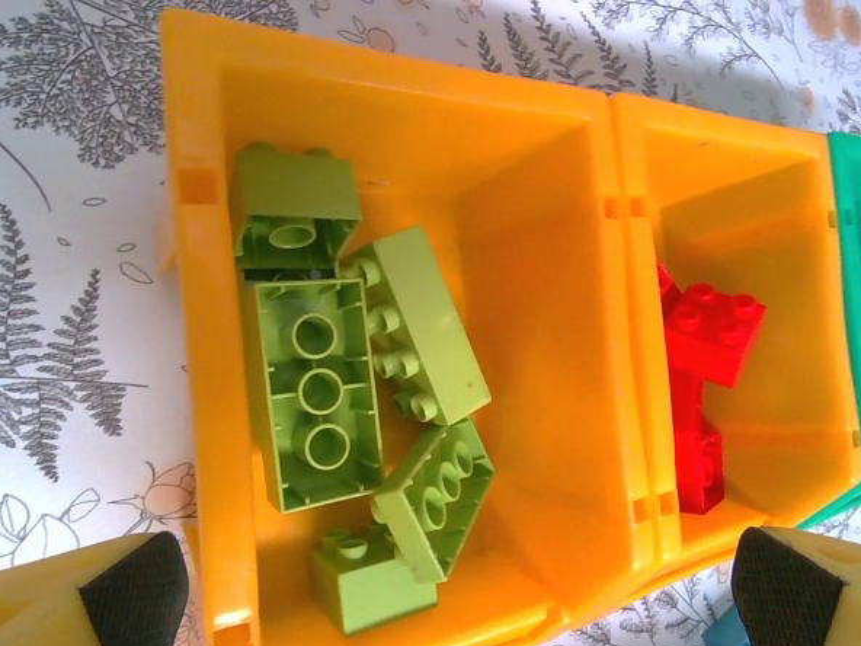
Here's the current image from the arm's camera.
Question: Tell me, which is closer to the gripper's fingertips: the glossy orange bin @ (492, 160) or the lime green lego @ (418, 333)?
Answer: the lime green lego

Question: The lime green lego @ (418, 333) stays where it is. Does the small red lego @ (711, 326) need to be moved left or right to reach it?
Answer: left

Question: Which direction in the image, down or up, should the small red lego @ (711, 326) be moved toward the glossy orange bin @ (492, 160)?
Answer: up

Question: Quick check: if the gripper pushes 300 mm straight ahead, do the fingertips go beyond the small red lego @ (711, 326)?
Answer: yes

